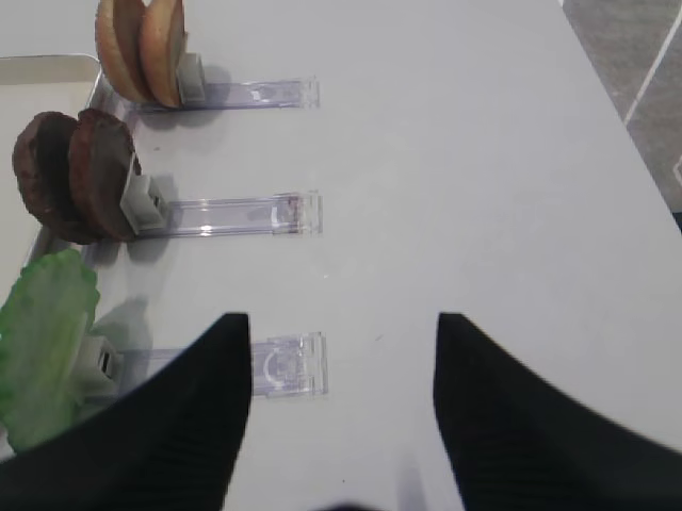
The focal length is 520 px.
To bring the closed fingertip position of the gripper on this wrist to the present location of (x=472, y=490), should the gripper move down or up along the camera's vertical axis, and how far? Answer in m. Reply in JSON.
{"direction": "down", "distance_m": 0.021}

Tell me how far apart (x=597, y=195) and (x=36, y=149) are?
1.356ft

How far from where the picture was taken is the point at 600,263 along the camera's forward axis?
390mm

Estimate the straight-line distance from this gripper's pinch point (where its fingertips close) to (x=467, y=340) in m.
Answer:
0.032

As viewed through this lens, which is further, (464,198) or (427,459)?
(464,198)

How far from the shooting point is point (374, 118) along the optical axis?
1.586 feet

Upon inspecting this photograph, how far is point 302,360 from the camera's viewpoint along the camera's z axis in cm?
33.9

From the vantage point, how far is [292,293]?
0.369 m

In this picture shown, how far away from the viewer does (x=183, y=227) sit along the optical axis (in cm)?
40.3

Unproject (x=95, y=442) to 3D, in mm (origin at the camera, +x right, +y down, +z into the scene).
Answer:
(-32, 26, 67)

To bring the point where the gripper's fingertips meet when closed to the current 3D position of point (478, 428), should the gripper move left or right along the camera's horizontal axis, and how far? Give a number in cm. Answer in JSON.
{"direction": "right", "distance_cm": 2.4}

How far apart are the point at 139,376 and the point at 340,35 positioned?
1.330 ft

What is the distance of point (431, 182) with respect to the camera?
1.429ft

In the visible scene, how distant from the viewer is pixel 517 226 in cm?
41.0

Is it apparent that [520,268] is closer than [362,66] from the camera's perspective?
Yes

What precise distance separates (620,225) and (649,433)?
16.4 centimetres

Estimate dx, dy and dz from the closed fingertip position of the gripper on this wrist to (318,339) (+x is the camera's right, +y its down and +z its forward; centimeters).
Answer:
(-1.7, 4.2, 22.5)

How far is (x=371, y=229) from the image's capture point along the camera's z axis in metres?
0.405

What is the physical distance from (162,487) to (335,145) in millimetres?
413

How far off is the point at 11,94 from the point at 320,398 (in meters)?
0.415

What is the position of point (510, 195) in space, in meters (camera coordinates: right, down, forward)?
(0.137, -0.036, 0.429)

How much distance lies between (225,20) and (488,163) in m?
0.333

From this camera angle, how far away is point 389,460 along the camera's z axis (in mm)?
304

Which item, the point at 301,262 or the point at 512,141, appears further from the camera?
the point at 512,141

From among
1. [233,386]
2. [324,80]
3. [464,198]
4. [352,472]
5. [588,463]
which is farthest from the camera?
[324,80]

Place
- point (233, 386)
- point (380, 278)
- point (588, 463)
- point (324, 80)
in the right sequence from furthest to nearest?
point (324, 80)
point (380, 278)
point (233, 386)
point (588, 463)

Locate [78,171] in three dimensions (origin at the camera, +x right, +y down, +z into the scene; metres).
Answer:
(-0.166, -0.042, 0.327)
